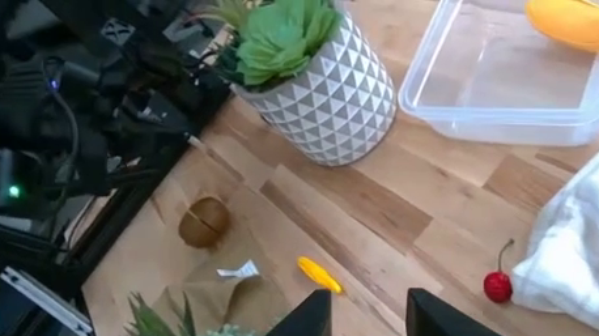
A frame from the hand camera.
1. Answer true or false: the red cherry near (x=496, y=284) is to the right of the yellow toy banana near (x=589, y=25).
False
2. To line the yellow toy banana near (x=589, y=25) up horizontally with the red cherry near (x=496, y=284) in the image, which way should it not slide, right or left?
Right
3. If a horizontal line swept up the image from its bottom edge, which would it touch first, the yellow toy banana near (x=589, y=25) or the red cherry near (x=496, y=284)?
The red cherry
